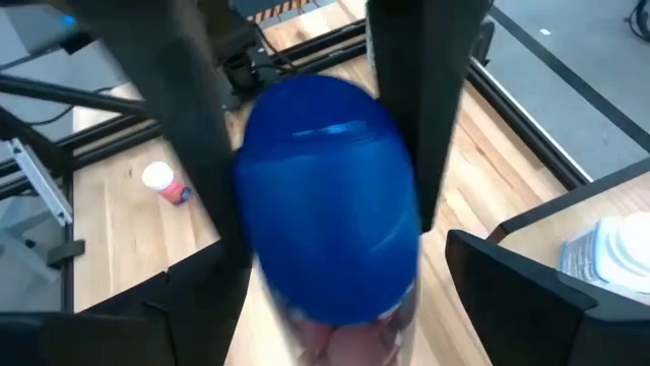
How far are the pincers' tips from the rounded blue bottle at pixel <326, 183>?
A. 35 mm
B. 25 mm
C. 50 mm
C
